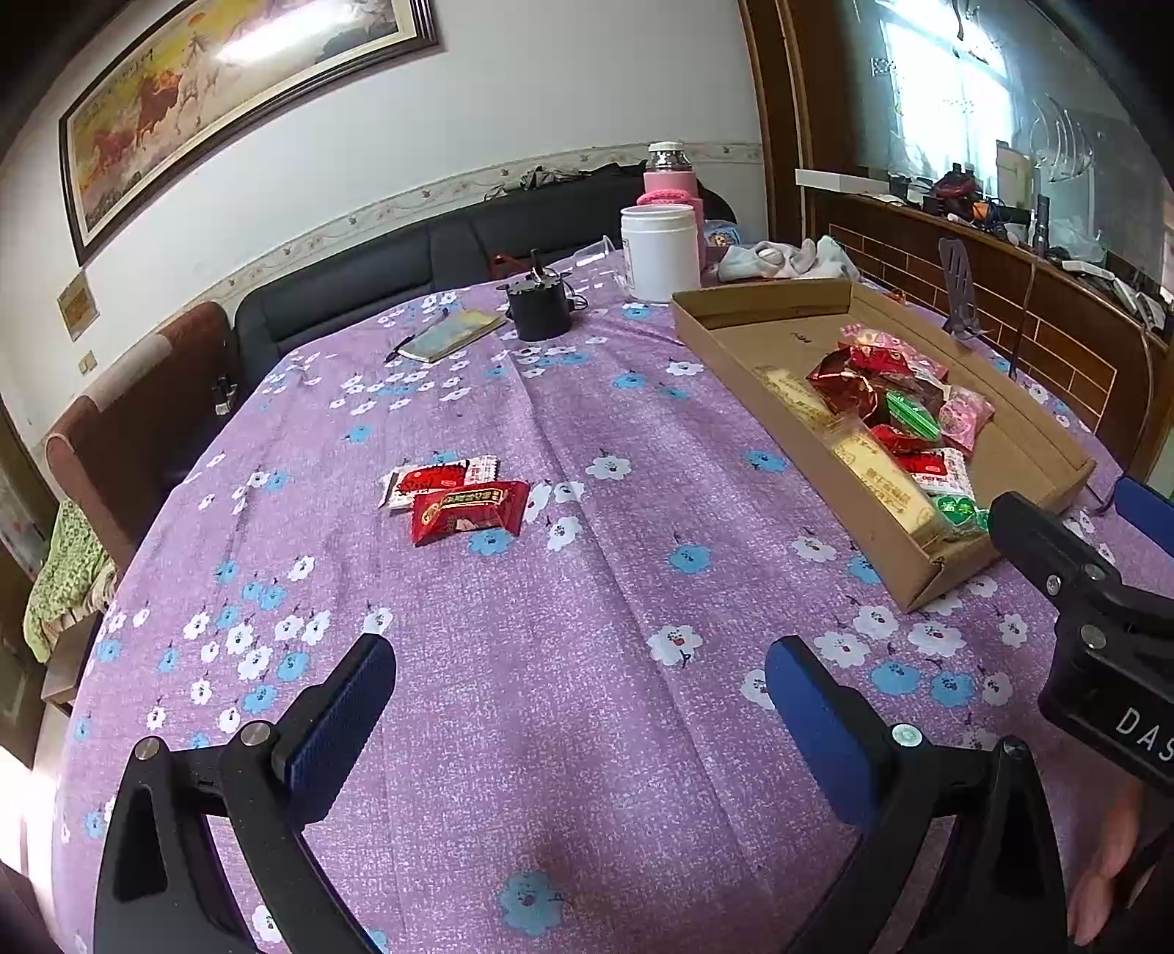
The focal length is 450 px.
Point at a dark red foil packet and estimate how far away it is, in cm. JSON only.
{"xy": [442, 514], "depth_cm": 23.8}
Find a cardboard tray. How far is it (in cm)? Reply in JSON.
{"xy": [739, 329], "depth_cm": 36.2}
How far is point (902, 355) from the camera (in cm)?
25.1
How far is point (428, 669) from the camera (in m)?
0.183
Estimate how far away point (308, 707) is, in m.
0.070
